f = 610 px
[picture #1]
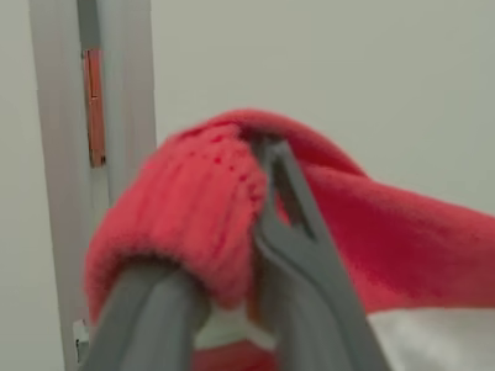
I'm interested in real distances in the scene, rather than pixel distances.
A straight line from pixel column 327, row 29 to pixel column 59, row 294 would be 29.6 centimetres long.
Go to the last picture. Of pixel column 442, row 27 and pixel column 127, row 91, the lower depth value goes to pixel column 127, row 91.
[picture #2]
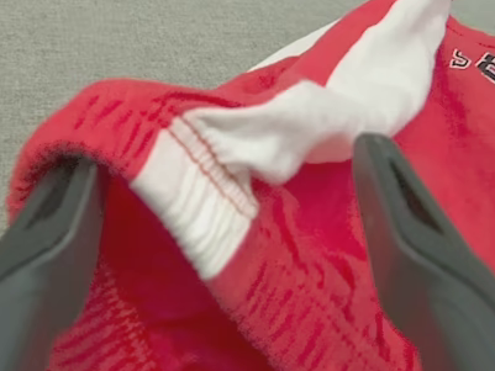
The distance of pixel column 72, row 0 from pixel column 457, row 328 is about 26.4 centimetres.
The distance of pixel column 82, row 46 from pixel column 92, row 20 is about 2.5 centimetres.
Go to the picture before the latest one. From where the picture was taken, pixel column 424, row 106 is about 56.1 centimetres away.
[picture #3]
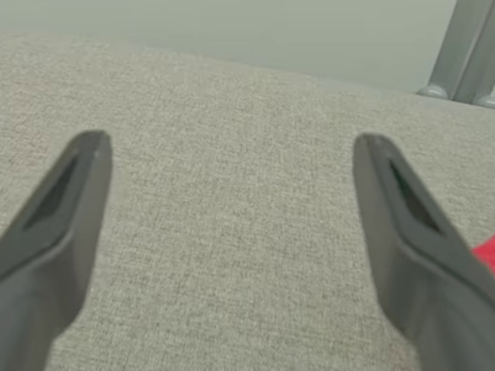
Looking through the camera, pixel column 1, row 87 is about 35.7 centimetres away.
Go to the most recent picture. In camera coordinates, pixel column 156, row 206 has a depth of 28.8 centimetres.
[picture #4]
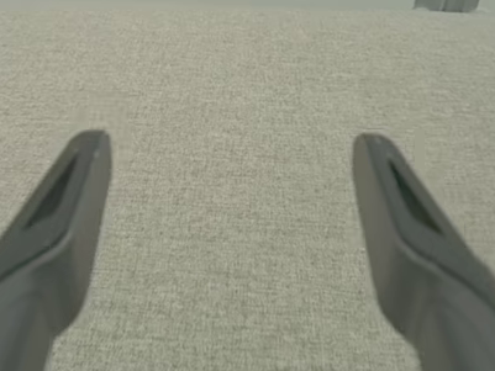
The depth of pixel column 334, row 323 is 21.9 centimetres.
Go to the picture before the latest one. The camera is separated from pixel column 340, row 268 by 27.2 centimetres.
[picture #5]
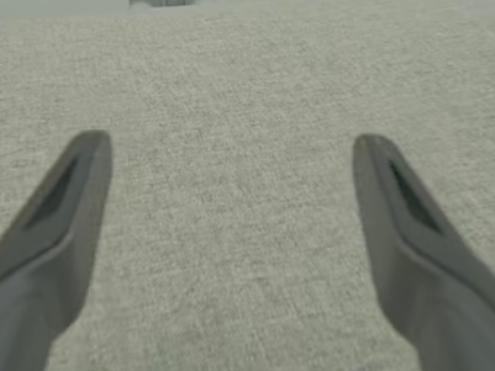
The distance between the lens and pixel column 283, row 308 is 15.6 centimetres.
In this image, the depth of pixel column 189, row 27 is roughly 28.8 centimetres.
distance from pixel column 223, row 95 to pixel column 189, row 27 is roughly 7.3 centimetres
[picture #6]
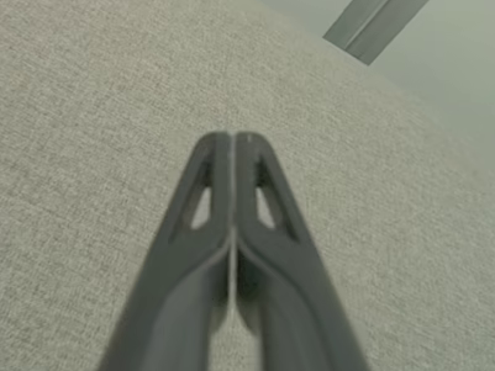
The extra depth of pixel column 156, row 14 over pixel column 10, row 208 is 13.1 centimetres.
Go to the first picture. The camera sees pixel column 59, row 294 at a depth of 44.7 centimetres.
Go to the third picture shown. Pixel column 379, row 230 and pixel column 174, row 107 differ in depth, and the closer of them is pixel column 379, row 230.
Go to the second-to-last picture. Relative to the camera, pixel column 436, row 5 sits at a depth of 32.6 centimetres.
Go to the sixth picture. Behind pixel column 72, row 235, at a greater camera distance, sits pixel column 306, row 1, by 54.0 centimetres.
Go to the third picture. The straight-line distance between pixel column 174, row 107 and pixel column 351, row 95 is 13.1 centimetres.
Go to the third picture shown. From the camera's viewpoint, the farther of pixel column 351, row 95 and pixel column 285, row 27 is pixel column 285, row 27.
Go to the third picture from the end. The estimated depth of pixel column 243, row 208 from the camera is 25.8 centimetres.
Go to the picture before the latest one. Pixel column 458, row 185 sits 19.6 centimetres from the camera.
